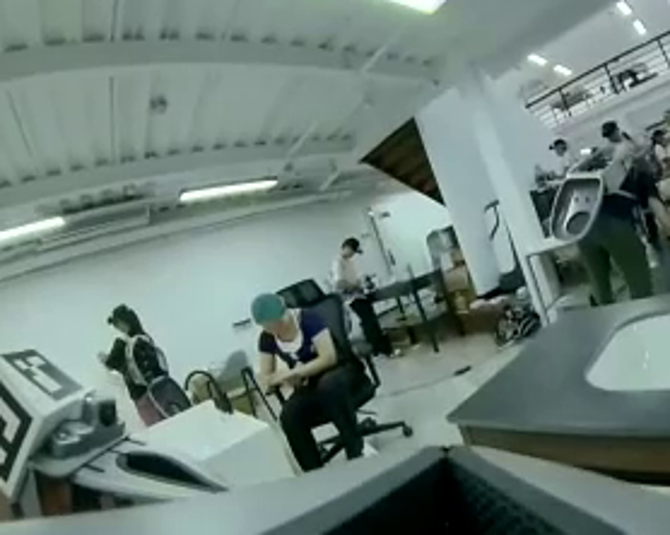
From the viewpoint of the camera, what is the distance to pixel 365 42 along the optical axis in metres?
3.059

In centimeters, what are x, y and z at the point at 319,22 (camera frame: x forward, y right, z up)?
(270.8, -23.2, 194.4)

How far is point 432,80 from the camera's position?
3.545m

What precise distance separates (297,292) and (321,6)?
214.6 cm

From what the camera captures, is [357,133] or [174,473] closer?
[174,473]

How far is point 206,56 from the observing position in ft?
8.537

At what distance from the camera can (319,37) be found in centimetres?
289.6

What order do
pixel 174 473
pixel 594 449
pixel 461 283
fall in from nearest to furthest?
1. pixel 174 473
2. pixel 594 449
3. pixel 461 283

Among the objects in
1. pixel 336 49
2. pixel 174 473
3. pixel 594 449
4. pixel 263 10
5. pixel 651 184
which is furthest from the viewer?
pixel 336 49

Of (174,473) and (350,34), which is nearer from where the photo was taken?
(174,473)

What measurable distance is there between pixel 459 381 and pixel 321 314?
1264 mm

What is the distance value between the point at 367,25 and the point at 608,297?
2925 mm

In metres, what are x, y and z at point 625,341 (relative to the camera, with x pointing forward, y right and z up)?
(0.498, 0.502, -0.137)

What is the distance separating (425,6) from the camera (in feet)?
7.017

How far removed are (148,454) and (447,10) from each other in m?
3.501

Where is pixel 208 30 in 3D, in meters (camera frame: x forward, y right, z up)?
(2.523, -1.028, 1.705)

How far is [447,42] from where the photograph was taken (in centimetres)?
315.9

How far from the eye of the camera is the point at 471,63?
3.302m

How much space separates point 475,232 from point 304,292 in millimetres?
2206

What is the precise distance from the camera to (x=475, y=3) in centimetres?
256.6

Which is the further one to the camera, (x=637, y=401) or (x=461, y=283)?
(x=461, y=283)

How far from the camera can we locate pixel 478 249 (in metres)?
3.828

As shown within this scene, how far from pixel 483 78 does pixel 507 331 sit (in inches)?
103.04
